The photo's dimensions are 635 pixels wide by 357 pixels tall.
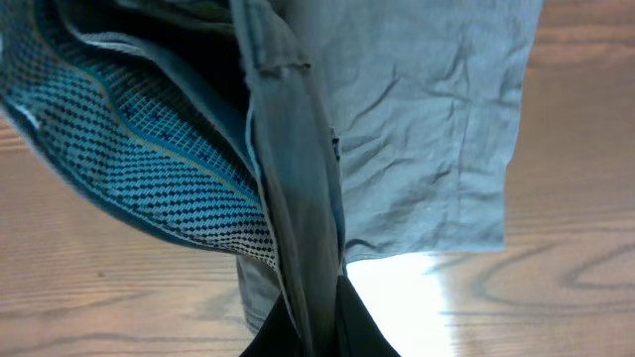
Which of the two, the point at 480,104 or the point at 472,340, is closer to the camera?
the point at 480,104

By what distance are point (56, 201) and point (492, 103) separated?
474mm

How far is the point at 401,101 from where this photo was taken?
31.1 centimetres

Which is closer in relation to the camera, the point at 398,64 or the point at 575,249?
the point at 398,64

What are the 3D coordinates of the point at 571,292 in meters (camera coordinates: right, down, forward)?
(0.277, 0.124, 0.351)

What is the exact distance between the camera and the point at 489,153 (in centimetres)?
32.4

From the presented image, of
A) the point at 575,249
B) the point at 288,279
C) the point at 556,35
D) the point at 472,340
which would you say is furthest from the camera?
the point at 472,340

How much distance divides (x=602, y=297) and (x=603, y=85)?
228 millimetres

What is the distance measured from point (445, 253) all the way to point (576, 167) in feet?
0.51

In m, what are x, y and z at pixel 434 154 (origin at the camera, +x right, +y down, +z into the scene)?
(0.116, -0.025, 0.326)

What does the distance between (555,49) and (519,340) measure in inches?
12.45

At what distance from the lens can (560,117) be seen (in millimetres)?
307

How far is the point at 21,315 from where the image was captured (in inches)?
15.57

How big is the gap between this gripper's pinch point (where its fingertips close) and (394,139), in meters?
0.25

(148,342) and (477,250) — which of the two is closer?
(477,250)

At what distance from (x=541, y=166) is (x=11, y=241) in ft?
1.93

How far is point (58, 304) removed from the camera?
1.276 ft

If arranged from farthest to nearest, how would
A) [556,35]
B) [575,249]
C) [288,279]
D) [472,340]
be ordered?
[472,340]
[575,249]
[556,35]
[288,279]

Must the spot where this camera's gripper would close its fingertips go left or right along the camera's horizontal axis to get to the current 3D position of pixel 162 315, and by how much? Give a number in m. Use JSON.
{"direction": "left", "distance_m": 0.189}

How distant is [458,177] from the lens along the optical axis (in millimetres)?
329

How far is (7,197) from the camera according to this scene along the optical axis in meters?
0.36

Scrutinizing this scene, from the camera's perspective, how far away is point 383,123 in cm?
31.5

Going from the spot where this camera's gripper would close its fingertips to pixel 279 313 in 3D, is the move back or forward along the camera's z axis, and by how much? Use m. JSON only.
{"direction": "back", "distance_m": 0.025}

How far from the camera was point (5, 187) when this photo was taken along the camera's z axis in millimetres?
354

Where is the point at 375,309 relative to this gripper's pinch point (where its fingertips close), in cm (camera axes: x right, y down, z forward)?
(6.5, 11.6, 27.3)

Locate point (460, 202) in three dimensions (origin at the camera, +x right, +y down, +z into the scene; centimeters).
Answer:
(14.6, 2.4, 33.3)

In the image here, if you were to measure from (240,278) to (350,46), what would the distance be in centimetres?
27.3
